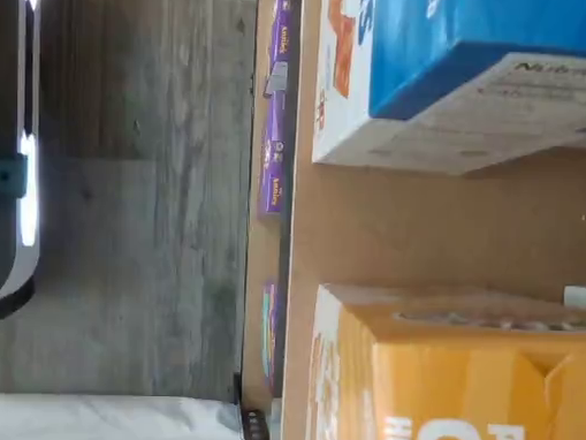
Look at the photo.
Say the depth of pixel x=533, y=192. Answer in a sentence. Pixel x=533, y=192 lies at roughly 34.3cm from the camera.
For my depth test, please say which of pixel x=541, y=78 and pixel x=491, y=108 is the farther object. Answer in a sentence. Between pixel x=541, y=78 and pixel x=491, y=108, the object deeper in the scene is pixel x=491, y=108.
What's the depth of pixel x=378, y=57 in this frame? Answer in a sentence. The distance between the lens and pixel x=378, y=57 is 19.2cm.
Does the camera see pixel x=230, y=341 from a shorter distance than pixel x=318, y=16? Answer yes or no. No
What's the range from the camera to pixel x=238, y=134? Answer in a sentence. The camera's distance to pixel x=238, y=134 comes out to 105.8cm.
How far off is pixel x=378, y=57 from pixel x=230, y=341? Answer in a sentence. distance from pixel x=230, y=341 to pixel x=378, y=57 is roughly 89.3cm
